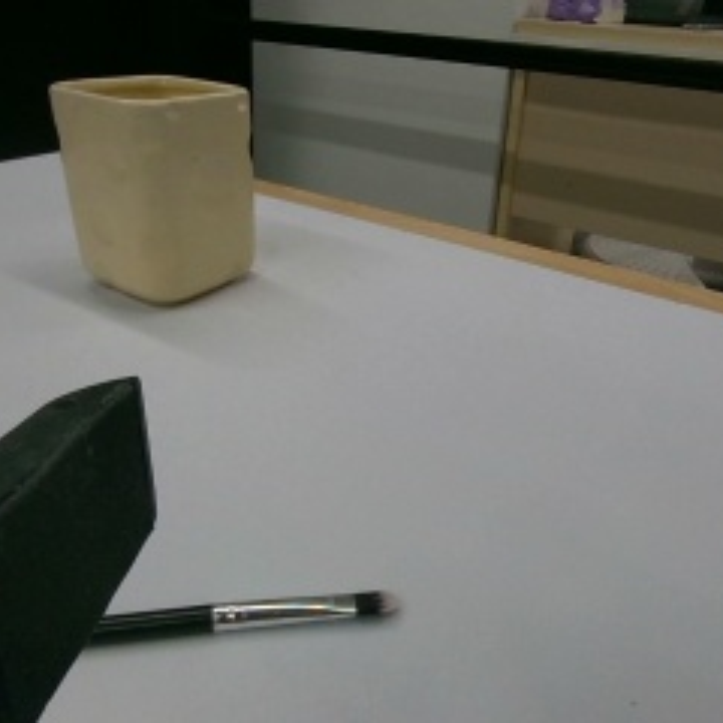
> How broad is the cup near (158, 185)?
roughly 97 mm
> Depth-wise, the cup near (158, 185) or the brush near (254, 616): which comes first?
Looks like the brush.
